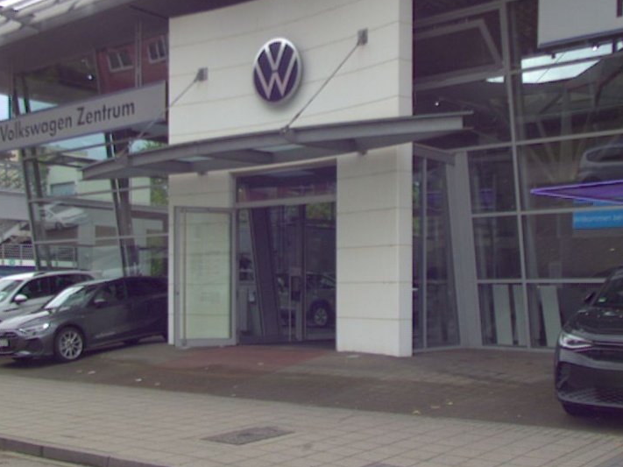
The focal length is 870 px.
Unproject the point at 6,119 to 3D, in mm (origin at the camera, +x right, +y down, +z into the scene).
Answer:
(-7579, -2738, 21641)

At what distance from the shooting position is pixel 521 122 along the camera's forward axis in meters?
14.5

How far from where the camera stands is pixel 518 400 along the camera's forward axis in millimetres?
10448

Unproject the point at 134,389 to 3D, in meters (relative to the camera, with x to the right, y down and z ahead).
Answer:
(-2.69, 2.29, 13.07)

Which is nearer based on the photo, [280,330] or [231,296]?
[231,296]

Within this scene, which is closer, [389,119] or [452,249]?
[389,119]

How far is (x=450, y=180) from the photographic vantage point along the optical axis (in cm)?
1501

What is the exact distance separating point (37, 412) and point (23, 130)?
11855 mm

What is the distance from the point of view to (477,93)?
16337 mm

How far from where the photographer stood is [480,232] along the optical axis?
1519 centimetres

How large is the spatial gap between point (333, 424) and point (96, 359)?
8111 mm

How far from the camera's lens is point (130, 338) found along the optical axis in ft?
55.0

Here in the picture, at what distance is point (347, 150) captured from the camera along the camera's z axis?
536 inches

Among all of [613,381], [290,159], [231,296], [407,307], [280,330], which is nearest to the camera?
[613,381]

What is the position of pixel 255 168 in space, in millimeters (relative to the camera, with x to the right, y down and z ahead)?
(-986, -1085, 15222)

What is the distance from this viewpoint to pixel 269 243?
1826cm

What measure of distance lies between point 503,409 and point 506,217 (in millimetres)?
5198

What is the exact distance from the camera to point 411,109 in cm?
1356

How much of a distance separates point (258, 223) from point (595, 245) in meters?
20.0

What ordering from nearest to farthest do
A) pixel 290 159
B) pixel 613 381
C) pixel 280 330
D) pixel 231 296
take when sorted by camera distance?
pixel 613 381 → pixel 290 159 → pixel 231 296 → pixel 280 330

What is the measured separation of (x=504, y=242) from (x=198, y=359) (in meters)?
6.29

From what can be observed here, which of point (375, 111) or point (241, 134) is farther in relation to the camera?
point (241, 134)

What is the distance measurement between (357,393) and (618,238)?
22475 millimetres
